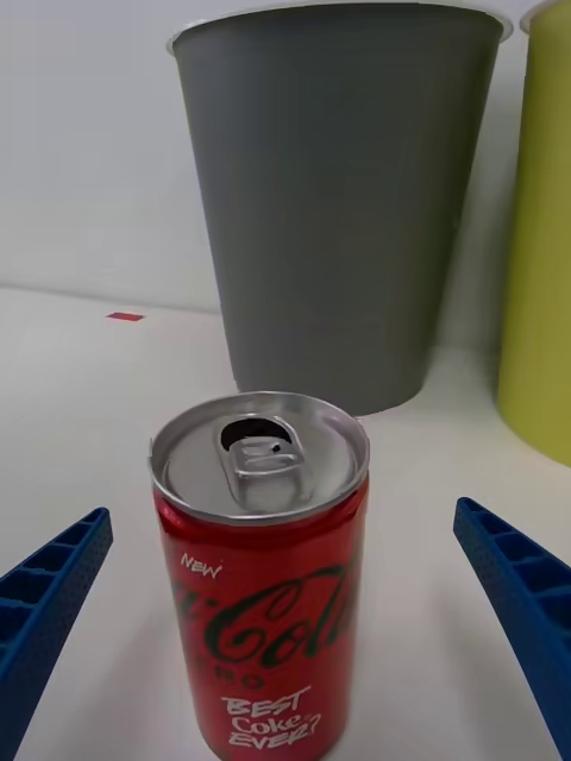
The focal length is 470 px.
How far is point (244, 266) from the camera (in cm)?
29.3
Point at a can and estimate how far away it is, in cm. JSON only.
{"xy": [262, 572], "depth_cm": 9.5}
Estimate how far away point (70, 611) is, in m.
0.110
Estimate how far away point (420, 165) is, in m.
0.248
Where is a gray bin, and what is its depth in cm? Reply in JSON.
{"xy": [334, 201], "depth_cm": 25.1}
